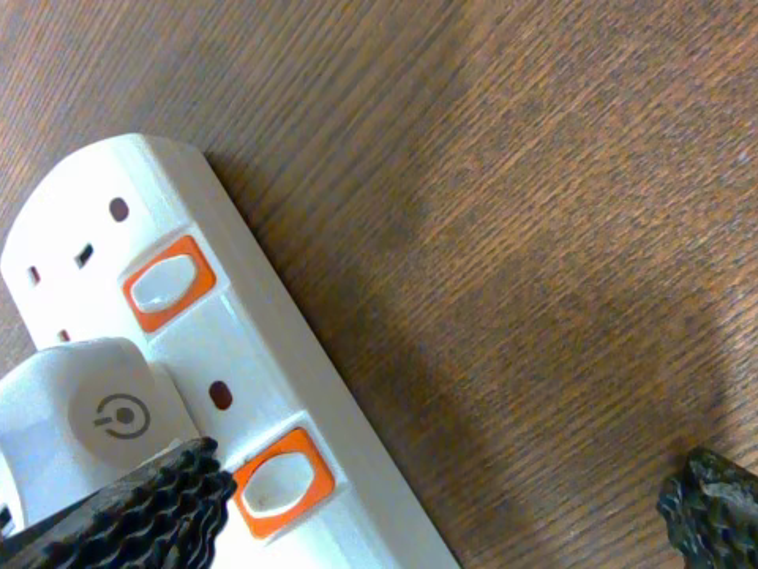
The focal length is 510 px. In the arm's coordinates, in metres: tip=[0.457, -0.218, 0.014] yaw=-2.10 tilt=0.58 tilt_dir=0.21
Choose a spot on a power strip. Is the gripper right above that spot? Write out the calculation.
Power strip: at (136, 266)
Spot straight below the gripper: (498, 432)
Offset right in the image ≈ -0.087 m
Offset up in the image ≈ 0.037 m
Image right, in the arm's axes = (cos(yaw), sin(yaw)) = (cos(-2.10), sin(-2.10)) = (-0.505, -0.863)
Image up, in the arm's axes = (-sin(yaw), cos(yaw)) = (0.863, -0.505)
Move = offset right * image right + offset up * image up = -0.087 * (-0.505, -0.863) + 0.037 * (0.863, -0.505) = (0.076, 0.056) m
Target = tip + move = (0.457, -0.218) + (0.076, 0.056) = (0.533, -0.162) m
Length of the move = sqrt(0.076^2 + 0.056^2) = 0.094 m
Lined up (within 0.02 m)? 0.094 >= 0.02, so no
